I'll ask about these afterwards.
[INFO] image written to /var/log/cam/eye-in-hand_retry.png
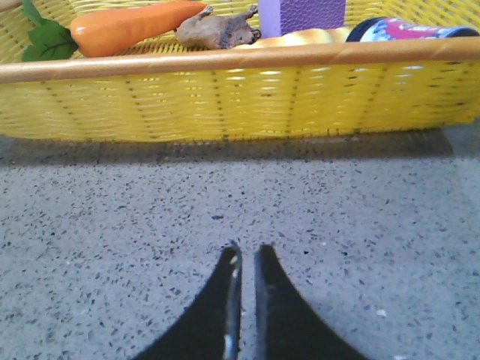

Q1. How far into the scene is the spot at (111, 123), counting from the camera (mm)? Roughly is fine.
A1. 229 millimeters

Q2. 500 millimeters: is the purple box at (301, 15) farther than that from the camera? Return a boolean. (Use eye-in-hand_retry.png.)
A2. false

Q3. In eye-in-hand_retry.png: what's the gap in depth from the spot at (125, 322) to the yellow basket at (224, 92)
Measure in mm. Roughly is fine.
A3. 46 millimeters

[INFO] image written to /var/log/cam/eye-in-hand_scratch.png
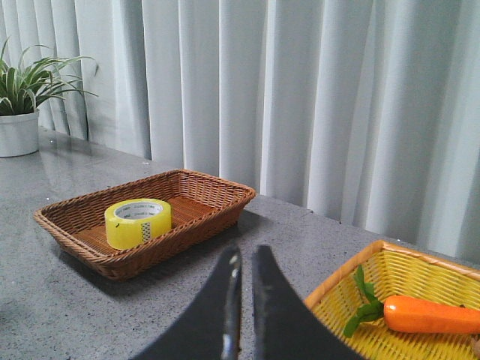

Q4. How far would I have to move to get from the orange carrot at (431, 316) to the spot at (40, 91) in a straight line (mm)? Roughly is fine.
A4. 1296 millimeters

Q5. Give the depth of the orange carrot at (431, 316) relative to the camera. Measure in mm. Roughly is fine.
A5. 421 millimeters

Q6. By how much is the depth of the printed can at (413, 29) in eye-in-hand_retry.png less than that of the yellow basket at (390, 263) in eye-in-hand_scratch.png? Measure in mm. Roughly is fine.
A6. 301 millimeters

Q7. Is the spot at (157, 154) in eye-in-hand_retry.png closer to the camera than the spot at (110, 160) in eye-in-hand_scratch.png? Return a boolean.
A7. true

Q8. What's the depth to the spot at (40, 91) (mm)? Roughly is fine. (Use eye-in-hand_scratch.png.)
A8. 1248 millimeters

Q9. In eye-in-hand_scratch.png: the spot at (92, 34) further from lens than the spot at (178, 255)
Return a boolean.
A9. true

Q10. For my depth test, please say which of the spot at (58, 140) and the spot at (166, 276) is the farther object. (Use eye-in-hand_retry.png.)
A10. the spot at (58, 140)

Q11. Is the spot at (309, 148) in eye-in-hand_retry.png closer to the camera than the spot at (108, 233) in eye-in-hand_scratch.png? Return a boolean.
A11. true

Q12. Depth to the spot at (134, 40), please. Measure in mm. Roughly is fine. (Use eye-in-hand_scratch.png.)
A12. 1035 millimeters

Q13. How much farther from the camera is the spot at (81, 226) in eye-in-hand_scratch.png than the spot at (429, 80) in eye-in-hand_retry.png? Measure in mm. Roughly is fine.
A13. 491 millimeters

